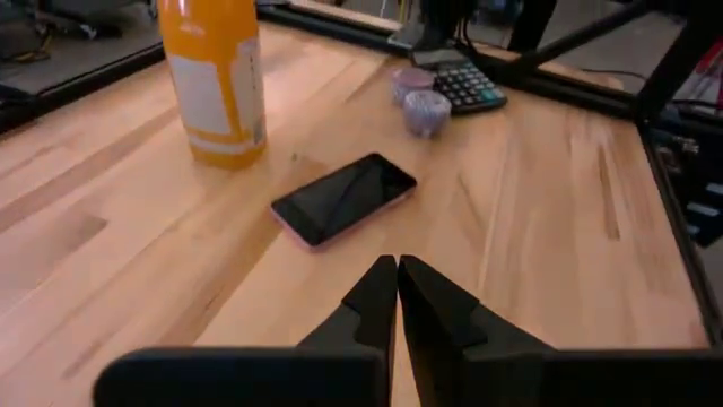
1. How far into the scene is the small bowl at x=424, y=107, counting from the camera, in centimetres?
Somewhere near 49.4cm.
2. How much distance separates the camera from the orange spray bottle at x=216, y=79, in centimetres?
The camera is 34.2cm from the orange spray bottle at x=216, y=79.
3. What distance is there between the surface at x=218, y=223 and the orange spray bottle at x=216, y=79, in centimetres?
13.6cm or so.
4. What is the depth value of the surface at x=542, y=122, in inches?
Its depth is about 24.5in.
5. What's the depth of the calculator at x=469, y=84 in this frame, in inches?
Maybe 24.8in.
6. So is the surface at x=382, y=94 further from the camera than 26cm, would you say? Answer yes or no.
yes
